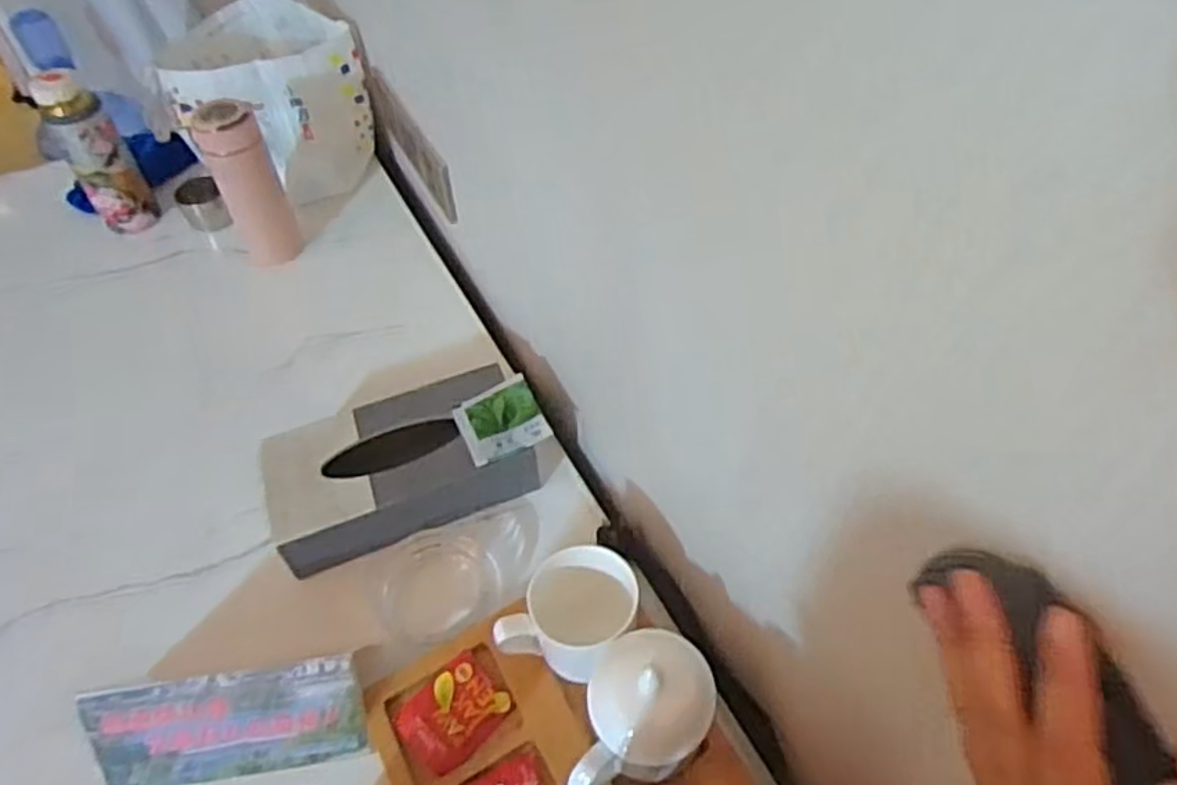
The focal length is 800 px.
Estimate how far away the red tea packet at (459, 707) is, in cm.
65.6
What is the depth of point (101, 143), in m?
0.983
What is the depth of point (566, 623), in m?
0.607
